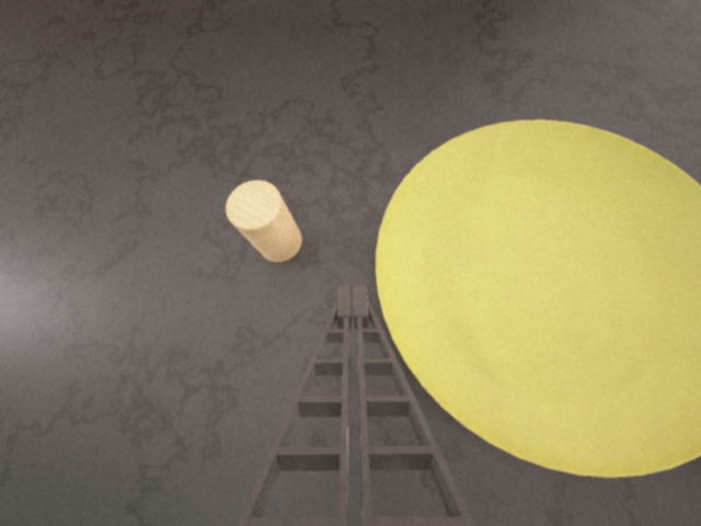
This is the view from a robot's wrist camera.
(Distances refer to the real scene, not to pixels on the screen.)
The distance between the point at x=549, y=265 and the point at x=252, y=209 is 211 mm.
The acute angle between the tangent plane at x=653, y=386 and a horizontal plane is 27 deg.
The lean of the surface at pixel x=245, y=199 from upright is 90 deg.
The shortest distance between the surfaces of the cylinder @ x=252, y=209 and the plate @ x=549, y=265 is 62 mm.
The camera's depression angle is 70 deg.
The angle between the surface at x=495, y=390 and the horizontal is 26 deg.
